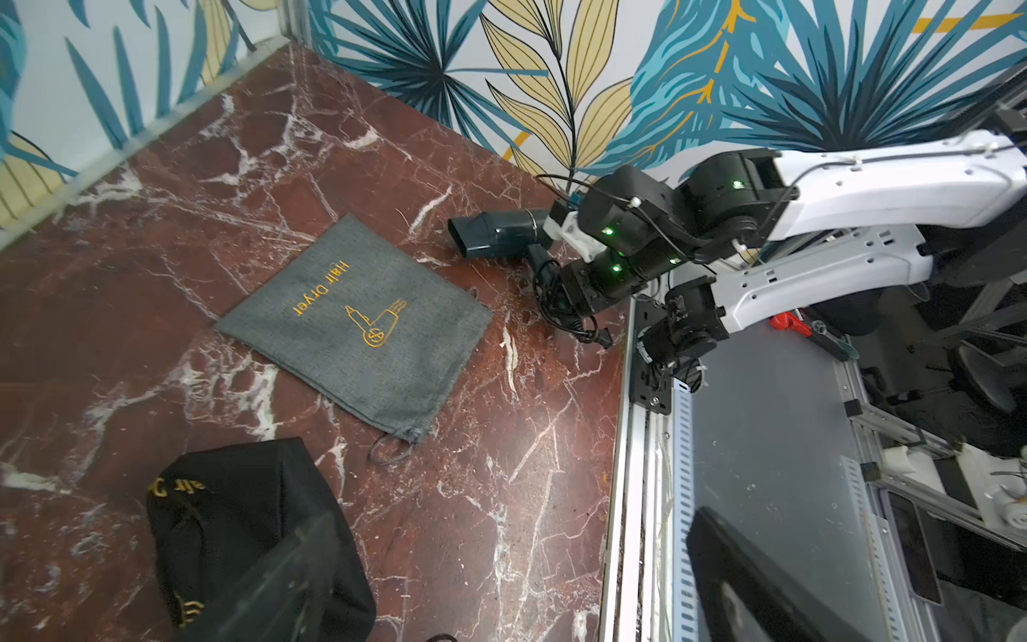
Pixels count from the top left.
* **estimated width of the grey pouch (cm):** 24.7
